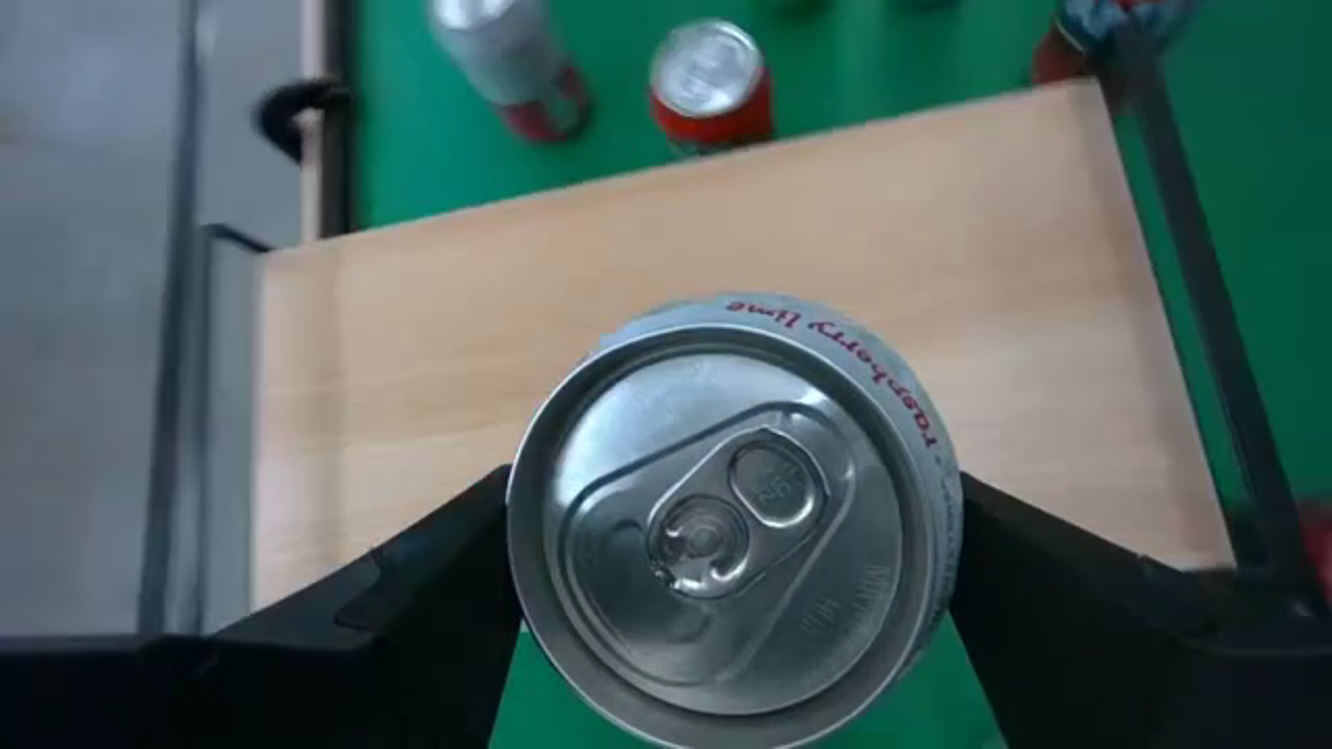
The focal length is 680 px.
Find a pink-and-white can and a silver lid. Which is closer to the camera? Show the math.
Pink-and-white can: pixel (552, 92), depth ≈ 44.3 cm
Silver lid: pixel (710, 61), depth ≈ 33.9 cm
Depths: 33.9 < 44.3
Closer: silver lid
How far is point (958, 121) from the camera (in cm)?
28.3
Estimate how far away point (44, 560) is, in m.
1.526
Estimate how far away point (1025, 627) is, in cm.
8.0
